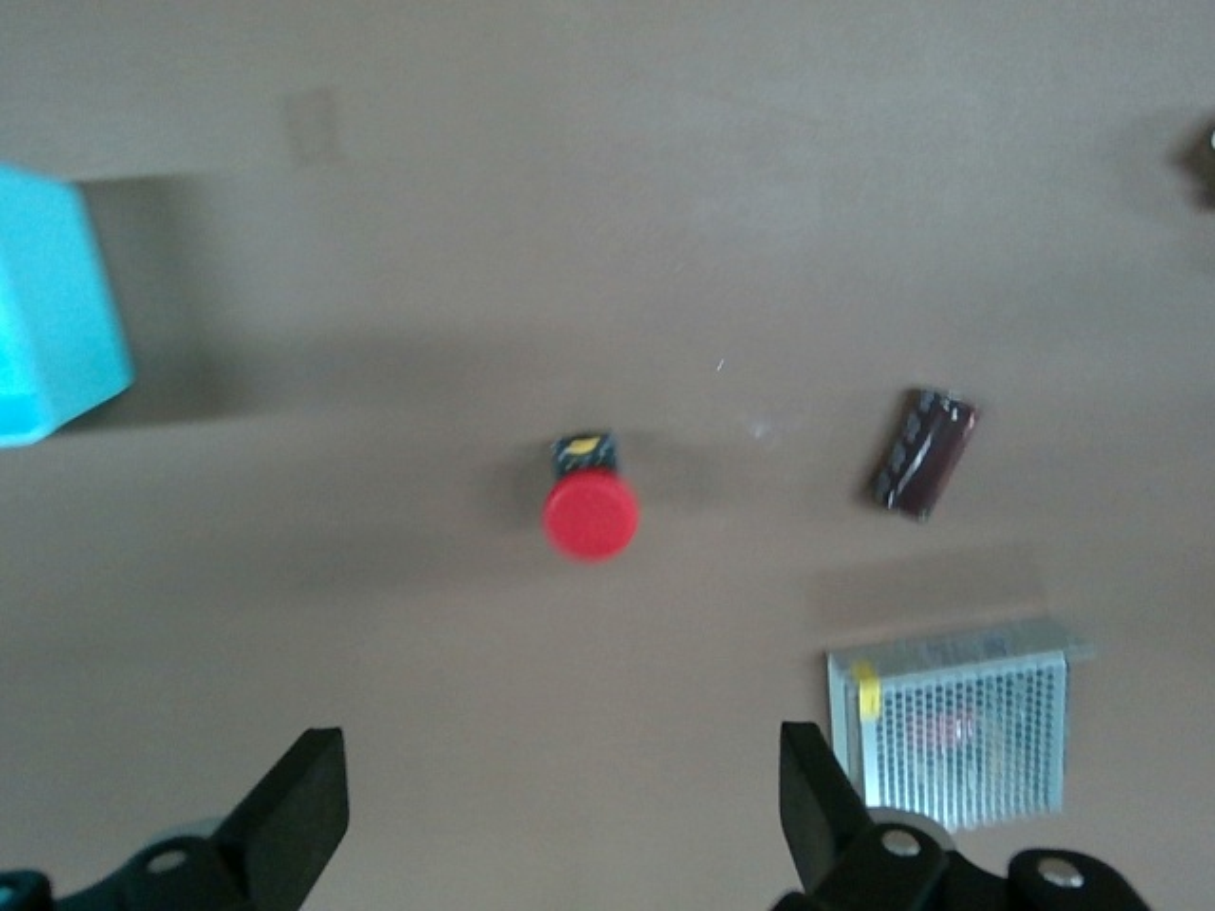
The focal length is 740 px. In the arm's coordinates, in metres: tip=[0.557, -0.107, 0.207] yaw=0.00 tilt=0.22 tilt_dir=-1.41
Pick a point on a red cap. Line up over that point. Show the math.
Red cap: at (591, 517)
Spot straight below the gripper: (574, 515)
Offset right in the image: about 0.007 m
Offset up in the image: about -0.001 m
Image right, in the arm's axes = (cos(yaw), sin(yaw)) = (cos(0.00), sin(0.00)) = (1.000, 0.000)
Image up, in the arm's axes = (-sin(yaw), cos(yaw)) = (0.000, 1.000)
Move = offset right * image right + offset up * image up = 0.007 * (1.000, 0.000) + (-0.001) * (0.000, 1.000) = (0.007, -0.001) m
Goal = tip + move = (0.557, -0.107) + (0.007, -0.001) = (0.564, -0.108) m
Length of the move = sqrt(0.007^2 + (-0.001)^2) = 0.007 m
Lined up before moving (within 0.02 m)? 0.007 < 0.02, so yes
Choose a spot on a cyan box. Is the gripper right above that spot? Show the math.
Cyan box: at (56, 312)
Spot straight below the gripper: (574, 515)
Offset right in the image: about -0.207 m
Offset up in the image: about 0.083 m
Image right, in the arm's axes = (cos(yaw), sin(yaw)) = (cos(0.00), sin(0.00)) = (1.000, 0.000)
Image up, in the arm's axes = (-sin(yaw), cos(yaw)) = (0.000, 1.000)
Move = offset right * image right + offset up * image up = -0.207 * (1.000, 0.000) + 0.083 * (0.000, 1.000) = (-0.207, 0.083) m
Goal = tip + move = (0.557, -0.107) + (-0.207, 0.083) = (0.350, -0.024) m
Length of the move = sqrt((-0.207)^2 + 0.083^2) = 0.223 m
Lined up (within 0.02 m)? 0.223 >= 0.02, so no
